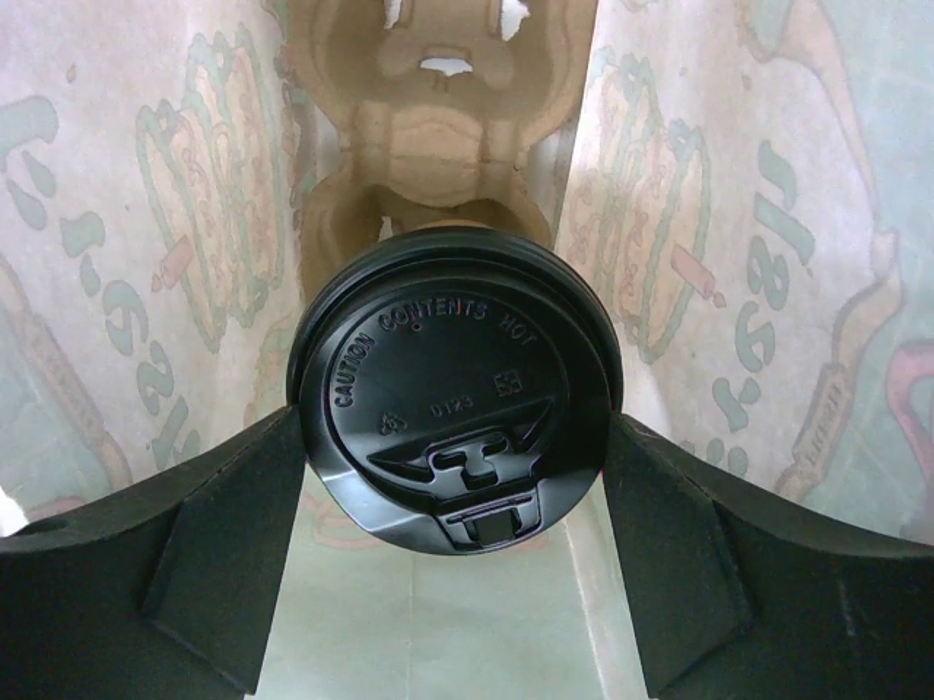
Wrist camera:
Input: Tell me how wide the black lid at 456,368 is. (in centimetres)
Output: About 8 cm across.
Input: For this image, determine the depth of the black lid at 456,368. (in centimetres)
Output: About 13 cm from the camera.
